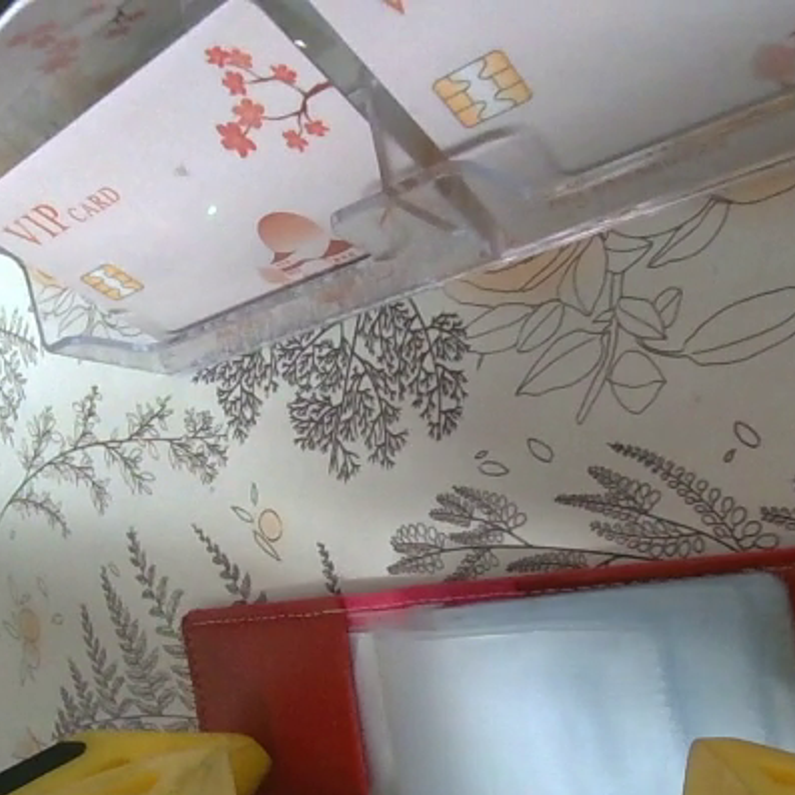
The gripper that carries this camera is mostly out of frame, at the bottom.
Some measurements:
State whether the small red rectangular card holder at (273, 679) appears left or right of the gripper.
left
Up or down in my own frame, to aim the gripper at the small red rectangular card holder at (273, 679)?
down
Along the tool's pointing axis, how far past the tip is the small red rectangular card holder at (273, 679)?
~7.2 cm
